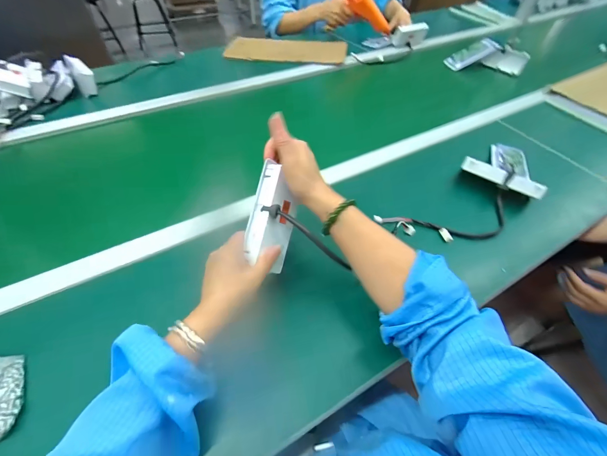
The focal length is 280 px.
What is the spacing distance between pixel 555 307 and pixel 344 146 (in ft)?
3.246

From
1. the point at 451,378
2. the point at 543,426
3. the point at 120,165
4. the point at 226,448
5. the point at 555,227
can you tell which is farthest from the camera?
the point at 120,165

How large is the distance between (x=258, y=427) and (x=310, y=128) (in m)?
0.880

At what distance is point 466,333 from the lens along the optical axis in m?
0.234

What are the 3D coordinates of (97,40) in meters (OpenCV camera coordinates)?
(-1.109, -1.010, 1.497)

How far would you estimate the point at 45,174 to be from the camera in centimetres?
71.9

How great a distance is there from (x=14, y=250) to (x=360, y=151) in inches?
38.91

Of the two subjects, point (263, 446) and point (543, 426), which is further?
point (263, 446)

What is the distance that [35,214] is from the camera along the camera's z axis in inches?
28.28

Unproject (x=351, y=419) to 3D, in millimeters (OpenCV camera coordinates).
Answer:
(72, 292, 424)

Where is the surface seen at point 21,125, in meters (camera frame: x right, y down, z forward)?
(-0.640, -0.231, 0.631)

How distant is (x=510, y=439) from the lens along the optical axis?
176mm

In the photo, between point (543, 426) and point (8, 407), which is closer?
point (543, 426)

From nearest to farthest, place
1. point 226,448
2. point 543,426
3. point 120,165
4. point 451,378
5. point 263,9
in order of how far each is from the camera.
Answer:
point 543,426
point 451,378
point 226,448
point 120,165
point 263,9

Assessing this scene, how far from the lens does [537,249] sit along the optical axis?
0.438m

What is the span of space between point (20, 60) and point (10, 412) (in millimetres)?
854

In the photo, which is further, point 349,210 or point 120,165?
point 120,165

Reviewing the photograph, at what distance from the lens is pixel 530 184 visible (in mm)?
473

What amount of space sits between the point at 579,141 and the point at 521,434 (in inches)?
35.57

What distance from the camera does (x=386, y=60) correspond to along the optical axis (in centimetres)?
93.1

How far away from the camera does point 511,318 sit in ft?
4.160

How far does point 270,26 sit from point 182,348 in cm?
126.0

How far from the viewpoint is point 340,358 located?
1.072ft
